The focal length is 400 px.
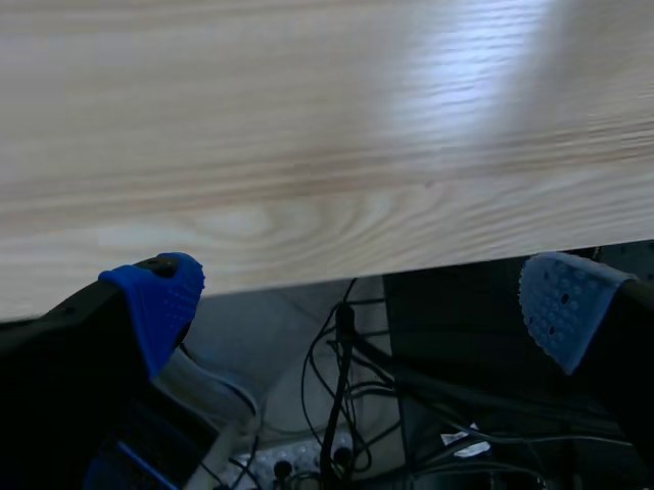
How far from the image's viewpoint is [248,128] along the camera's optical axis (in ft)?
0.567

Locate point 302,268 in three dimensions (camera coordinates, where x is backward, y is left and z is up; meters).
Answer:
(-0.171, 0.012, -0.007)

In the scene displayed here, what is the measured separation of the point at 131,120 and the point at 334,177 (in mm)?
91

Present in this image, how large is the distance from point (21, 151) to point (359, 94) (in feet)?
0.481

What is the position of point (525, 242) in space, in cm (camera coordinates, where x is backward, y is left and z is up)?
(-17.3, -8.5, 0.5)

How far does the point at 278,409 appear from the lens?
88.3 cm

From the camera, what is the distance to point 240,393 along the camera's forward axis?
888 millimetres

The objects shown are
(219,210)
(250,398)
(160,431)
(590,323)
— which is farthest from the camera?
(250,398)

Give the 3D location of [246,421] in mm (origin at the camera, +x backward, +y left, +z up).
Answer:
(-882, 184, -371)

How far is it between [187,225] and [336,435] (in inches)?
31.07

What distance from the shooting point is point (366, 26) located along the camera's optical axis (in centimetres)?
17.7

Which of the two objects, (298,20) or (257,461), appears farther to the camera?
(257,461)

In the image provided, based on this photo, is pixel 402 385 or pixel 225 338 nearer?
pixel 402 385

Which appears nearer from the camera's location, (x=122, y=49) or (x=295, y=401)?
(x=122, y=49)

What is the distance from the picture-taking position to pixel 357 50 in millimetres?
176

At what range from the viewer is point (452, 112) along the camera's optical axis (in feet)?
0.577

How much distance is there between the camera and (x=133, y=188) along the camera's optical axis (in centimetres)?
17.0

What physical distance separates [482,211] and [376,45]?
87 mm

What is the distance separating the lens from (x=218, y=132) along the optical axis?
172mm

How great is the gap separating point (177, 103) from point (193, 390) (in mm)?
846

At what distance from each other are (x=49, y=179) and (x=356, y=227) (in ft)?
0.433

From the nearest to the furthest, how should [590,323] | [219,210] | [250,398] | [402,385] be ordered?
[590,323], [219,210], [402,385], [250,398]

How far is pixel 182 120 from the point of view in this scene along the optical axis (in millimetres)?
172
